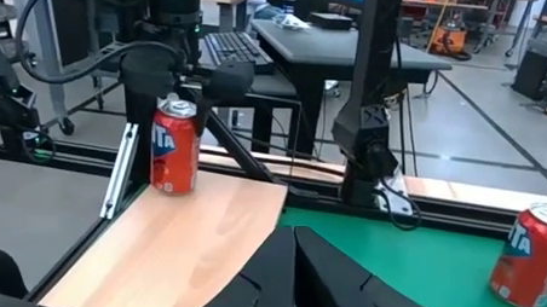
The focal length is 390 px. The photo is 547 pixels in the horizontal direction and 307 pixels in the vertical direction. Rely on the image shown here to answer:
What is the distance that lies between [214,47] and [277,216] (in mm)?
840

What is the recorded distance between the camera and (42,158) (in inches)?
26.19

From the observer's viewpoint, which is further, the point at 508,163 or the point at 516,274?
the point at 508,163

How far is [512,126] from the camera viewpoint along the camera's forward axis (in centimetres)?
380.6

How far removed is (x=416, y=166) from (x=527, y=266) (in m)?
2.442

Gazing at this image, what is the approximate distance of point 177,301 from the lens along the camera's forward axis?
1.242 feet

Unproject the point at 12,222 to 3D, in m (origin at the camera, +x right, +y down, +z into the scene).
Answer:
(-1.207, 0.321, 1.736)

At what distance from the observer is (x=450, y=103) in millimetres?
4349

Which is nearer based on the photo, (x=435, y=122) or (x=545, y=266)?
(x=545, y=266)

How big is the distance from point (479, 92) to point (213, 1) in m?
3.754

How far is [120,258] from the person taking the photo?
1.394ft

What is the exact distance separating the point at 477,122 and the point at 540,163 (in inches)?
34.10

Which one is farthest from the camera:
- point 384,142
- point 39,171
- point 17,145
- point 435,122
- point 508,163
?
point 435,122

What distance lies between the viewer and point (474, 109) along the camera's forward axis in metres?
4.190

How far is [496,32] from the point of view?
5491mm

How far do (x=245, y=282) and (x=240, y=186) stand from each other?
53.3 centimetres

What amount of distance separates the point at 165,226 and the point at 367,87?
33.0 centimetres

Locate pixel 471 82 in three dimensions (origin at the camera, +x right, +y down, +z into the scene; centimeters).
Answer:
(252.3, -89.7, 518.2)

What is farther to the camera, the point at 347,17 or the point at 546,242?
the point at 347,17

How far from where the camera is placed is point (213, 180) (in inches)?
23.96

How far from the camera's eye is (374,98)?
0.568 m

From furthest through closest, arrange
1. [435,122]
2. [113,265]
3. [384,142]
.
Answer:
[435,122] > [384,142] > [113,265]

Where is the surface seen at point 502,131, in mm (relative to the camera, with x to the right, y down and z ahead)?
(2083, -198, 3671)
